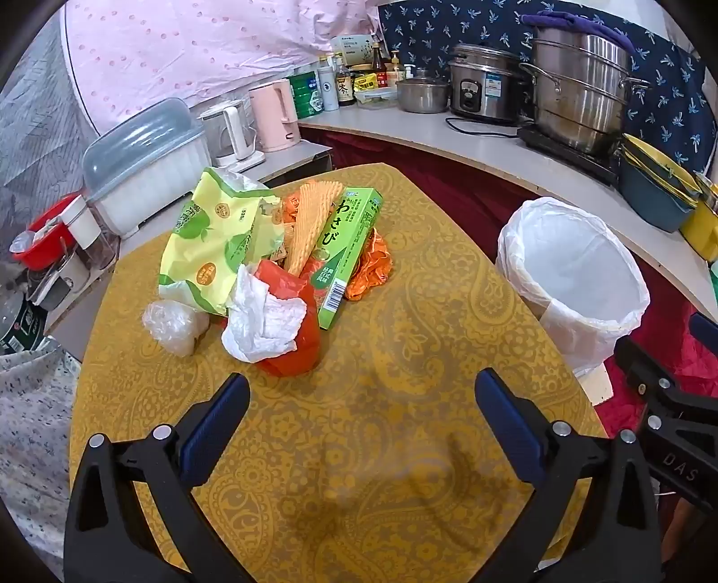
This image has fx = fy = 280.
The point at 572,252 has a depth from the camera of 39.2 centimeters.
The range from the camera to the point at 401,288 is 31.6 centimeters.
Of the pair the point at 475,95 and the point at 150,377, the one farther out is the point at 475,95.
